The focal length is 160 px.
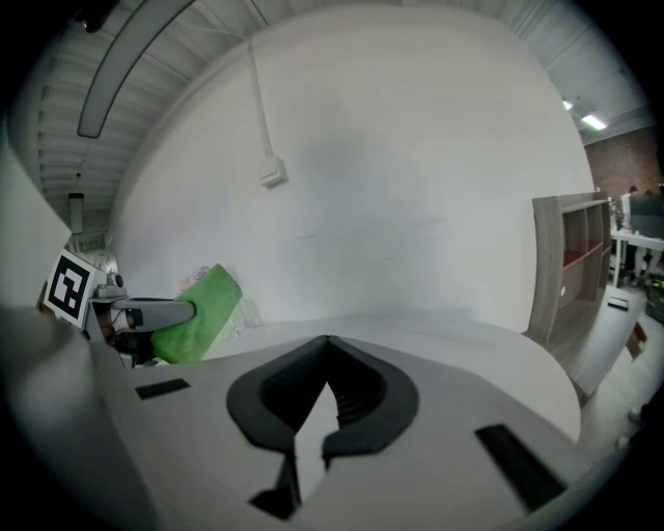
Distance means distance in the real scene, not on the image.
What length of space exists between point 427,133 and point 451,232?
0.356 metres

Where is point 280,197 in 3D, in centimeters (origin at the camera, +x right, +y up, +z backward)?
(-18.0, 23.4, -53.9)

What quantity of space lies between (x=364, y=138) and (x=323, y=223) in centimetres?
33.0

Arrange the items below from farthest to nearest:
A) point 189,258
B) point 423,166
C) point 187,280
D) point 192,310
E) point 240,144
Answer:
point 189,258 > point 240,144 > point 187,280 > point 423,166 > point 192,310

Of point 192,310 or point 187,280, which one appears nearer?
point 192,310

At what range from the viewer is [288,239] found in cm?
55.9

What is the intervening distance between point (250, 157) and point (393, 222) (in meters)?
0.610

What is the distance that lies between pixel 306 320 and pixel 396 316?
13.28 inches

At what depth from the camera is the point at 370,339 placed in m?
0.397

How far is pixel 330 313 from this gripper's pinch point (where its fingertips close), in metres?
0.487

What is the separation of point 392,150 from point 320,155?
247 mm

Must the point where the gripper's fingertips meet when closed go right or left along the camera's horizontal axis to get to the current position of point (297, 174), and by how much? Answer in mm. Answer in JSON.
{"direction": "left", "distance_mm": 109}

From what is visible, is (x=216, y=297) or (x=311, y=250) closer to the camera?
(x=216, y=297)

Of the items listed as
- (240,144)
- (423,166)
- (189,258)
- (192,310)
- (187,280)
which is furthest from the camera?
(189,258)

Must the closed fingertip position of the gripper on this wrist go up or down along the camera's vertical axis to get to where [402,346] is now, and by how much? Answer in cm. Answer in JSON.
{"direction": "down", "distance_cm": 15.6}

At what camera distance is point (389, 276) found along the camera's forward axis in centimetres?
50.8

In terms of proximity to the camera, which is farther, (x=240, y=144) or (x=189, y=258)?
(x=189, y=258)

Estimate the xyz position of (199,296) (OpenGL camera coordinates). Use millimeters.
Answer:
(-175, -47, -173)

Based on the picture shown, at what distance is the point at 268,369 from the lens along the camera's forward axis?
64 millimetres

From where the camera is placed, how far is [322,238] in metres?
0.534

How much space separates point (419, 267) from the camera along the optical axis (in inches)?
18.98

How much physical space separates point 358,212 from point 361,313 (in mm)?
355

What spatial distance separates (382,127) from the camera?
0.425 m

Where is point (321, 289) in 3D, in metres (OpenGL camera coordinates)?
(-0.032, -0.105, -0.565)

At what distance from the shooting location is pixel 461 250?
44.3cm

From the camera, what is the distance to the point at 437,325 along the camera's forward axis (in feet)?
1.184

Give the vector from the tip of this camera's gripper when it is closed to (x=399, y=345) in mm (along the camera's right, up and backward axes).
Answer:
(179, -156, -233)
